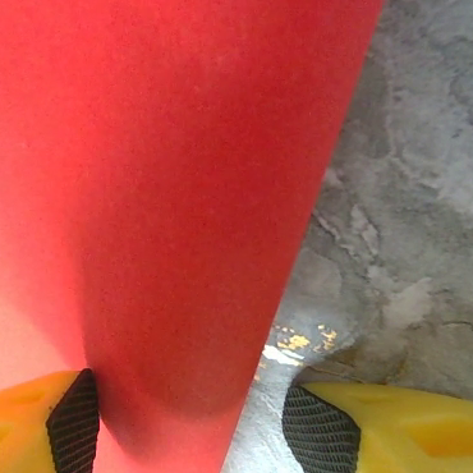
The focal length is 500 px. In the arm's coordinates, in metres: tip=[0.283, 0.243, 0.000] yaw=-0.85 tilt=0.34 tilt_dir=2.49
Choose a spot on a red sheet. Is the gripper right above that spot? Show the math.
Red sheet: pixel (91, 90)
Where the gripper would land: (205, 389)
Offset right in the picture ~ -0.015 m
Offset up in the picture ~ 0.056 m
Picture right, in the arm's axes = (cos(yaw), sin(yaw)) = (cos(-0.85), sin(-0.85)) = (0.660, -0.751)
Picture up, in the arm's axes = (-sin(yaw), cos(yaw)) = (0.751, 0.660)
Move = offset right * picture right + offset up * picture up = -0.015 * (0.660, -0.751) + 0.056 * (0.751, 0.660) = (0.032, 0.048) m
Goal = tip + move = (0.283, 0.243) + (0.032, 0.048) = (0.315, 0.291) m
Length of the move = sqrt(0.032**2 + 0.048**2) = 0.058 m
Lined up (within 0.02 m)? 0.058 >= 0.02, so no
